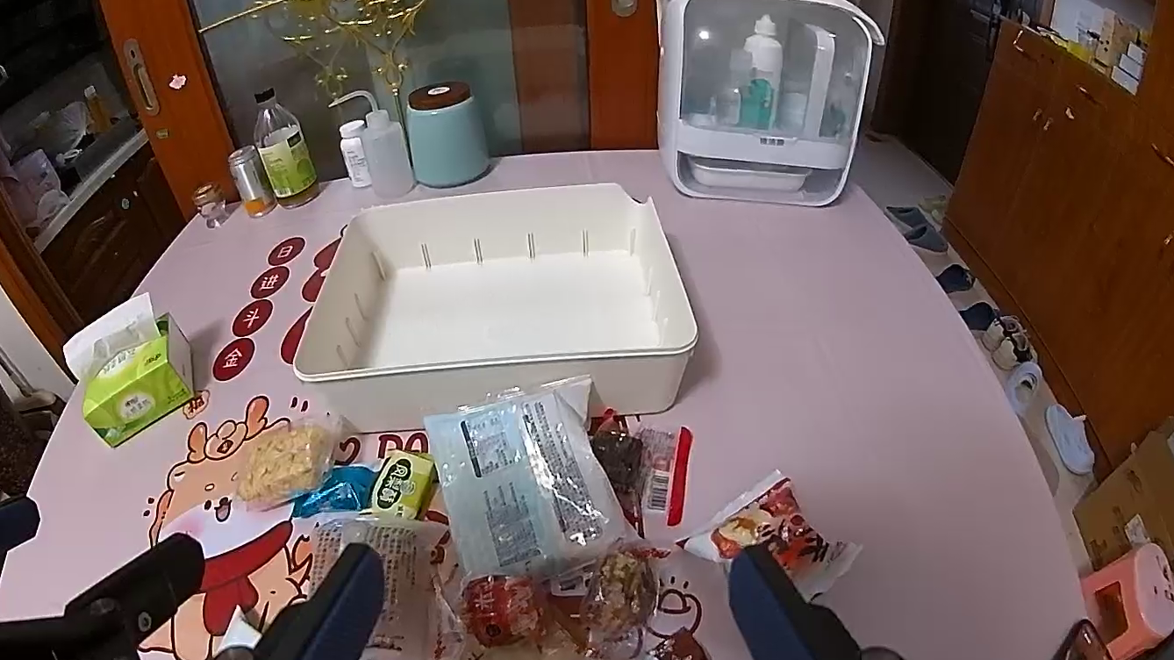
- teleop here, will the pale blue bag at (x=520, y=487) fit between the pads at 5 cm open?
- no
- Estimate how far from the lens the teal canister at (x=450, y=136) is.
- 65.0 cm
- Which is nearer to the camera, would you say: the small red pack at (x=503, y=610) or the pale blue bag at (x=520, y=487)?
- the small red pack
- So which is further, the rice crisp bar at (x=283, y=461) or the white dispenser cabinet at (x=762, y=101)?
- the white dispenser cabinet
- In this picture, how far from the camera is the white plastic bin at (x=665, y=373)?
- 39.7 cm
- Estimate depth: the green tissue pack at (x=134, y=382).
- 42.8 cm
